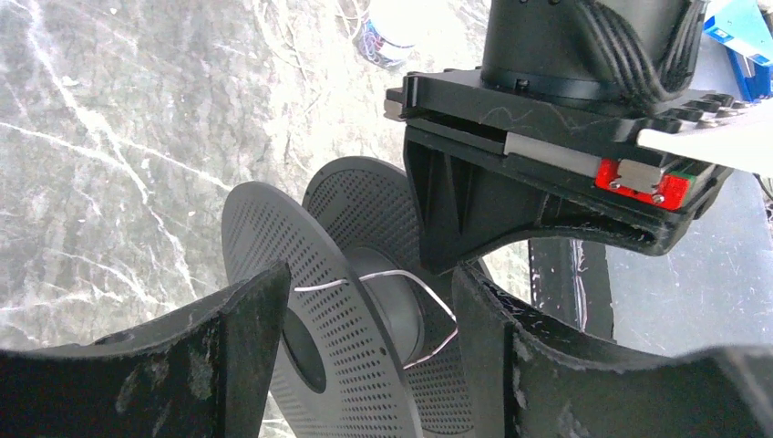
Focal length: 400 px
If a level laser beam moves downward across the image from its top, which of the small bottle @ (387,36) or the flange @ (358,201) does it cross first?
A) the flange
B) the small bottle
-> B
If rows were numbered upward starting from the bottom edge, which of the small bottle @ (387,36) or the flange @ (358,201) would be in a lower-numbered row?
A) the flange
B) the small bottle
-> A
